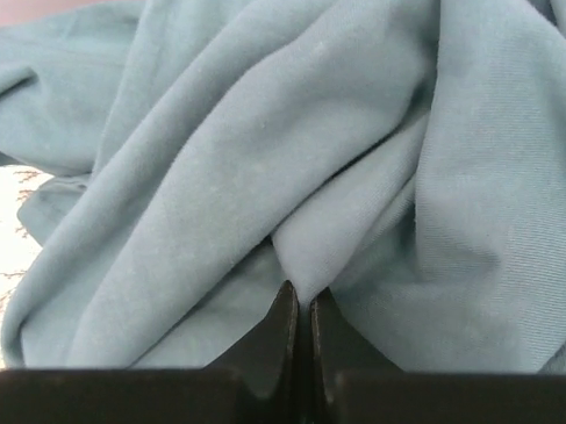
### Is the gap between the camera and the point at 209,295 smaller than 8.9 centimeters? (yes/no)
no

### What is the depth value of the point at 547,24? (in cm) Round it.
11

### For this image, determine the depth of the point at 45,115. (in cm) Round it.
19

